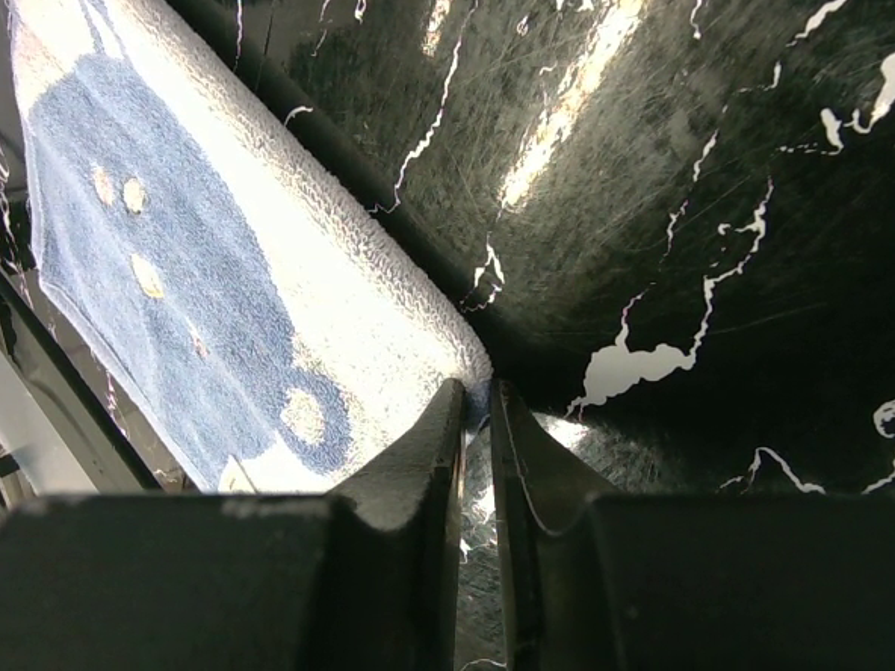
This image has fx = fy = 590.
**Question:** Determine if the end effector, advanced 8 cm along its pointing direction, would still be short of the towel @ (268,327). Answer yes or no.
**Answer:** no

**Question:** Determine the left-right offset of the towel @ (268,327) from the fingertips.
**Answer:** left by 6.9 cm

